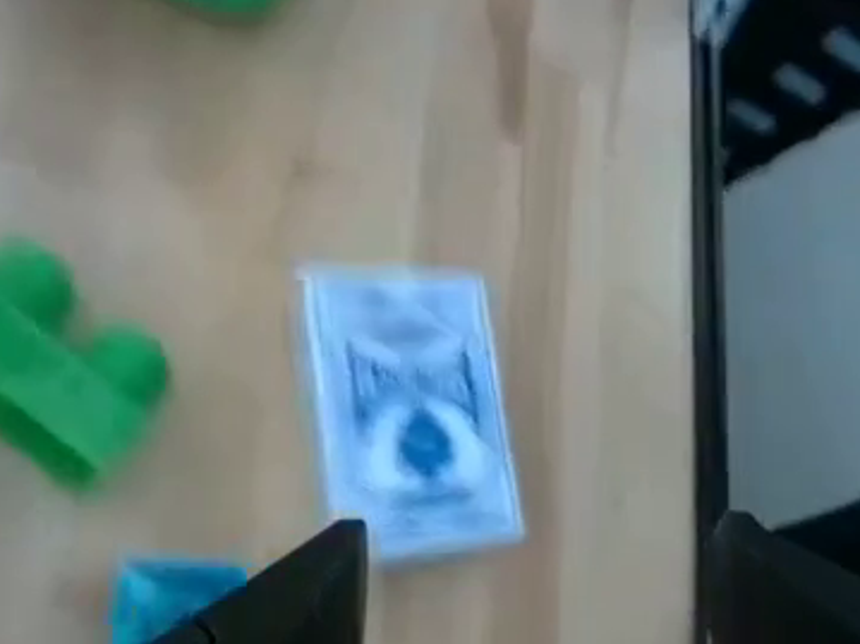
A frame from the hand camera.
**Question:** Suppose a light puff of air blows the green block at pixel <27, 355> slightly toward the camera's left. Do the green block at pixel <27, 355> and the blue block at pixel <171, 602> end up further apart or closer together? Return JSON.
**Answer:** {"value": "further apart"}

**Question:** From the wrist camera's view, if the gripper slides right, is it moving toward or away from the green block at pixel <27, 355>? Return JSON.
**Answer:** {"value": "away from"}

